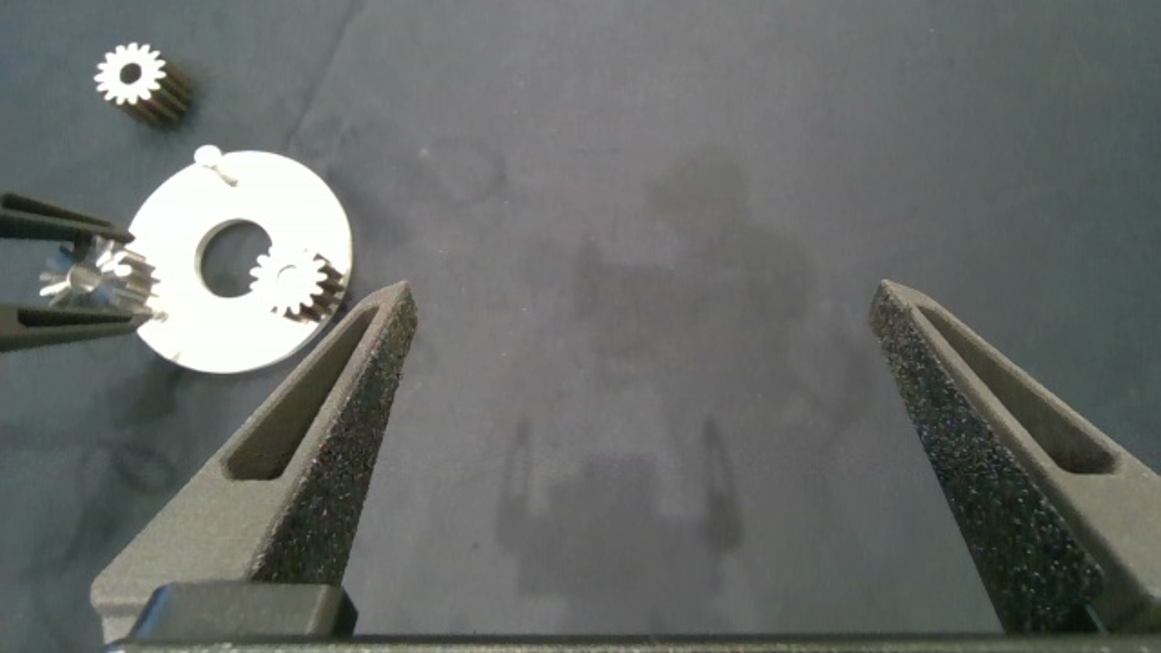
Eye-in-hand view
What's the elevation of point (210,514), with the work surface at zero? 10.3 inches
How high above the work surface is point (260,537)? 10.4 inches
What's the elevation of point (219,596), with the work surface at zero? 10.6 inches
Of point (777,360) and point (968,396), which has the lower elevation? point (777,360)
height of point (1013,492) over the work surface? 9.9 inches
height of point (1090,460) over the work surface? 9.9 inches
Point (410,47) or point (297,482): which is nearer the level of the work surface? point (410,47)
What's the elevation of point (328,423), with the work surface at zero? 9.9 inches
